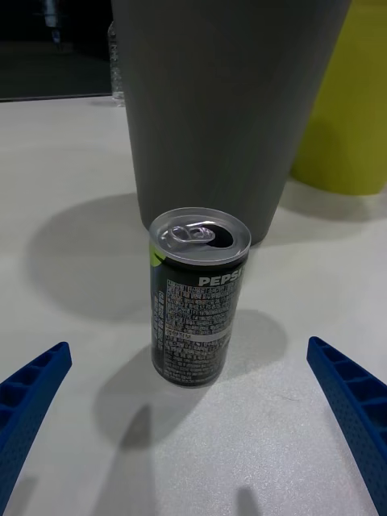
The physical width of the can comes out to 0.047 m.
The photo places the can at a depth of 0.149 m.
At full length, the can measures close to 0.113 m.
